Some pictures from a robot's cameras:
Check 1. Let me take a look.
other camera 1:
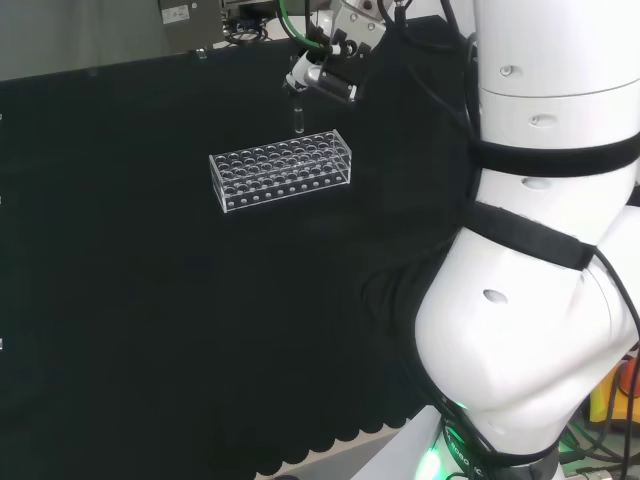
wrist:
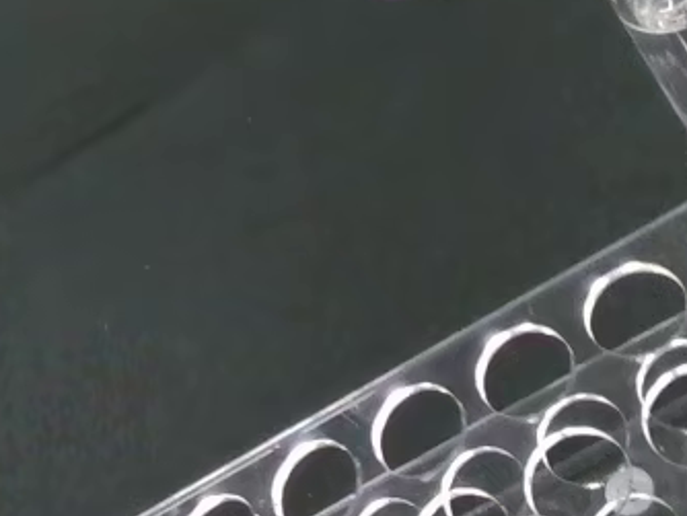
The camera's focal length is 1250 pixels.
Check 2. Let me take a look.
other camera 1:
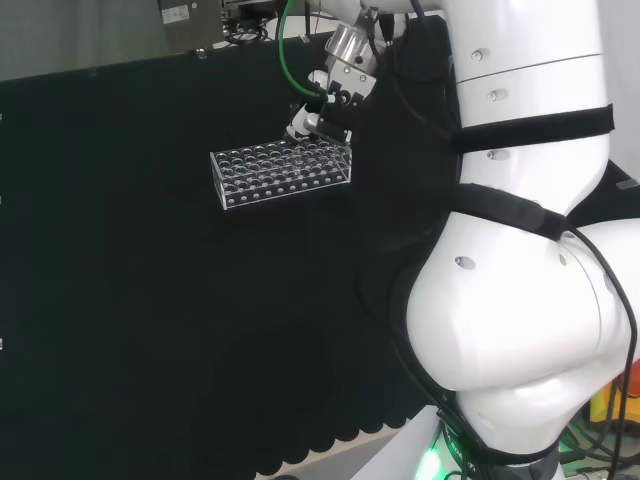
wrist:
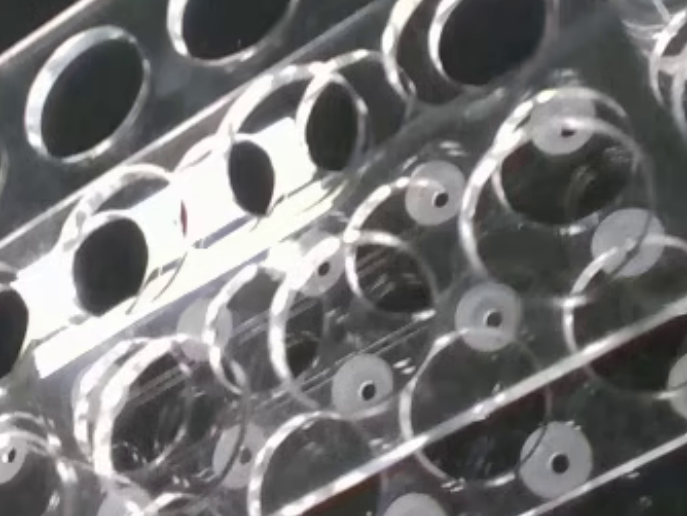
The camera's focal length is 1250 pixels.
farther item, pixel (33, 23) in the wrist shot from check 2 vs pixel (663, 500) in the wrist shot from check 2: Pixel (33, 23) in the wrist shot from check 2
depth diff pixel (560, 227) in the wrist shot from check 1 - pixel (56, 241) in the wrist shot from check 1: -93 millimetres
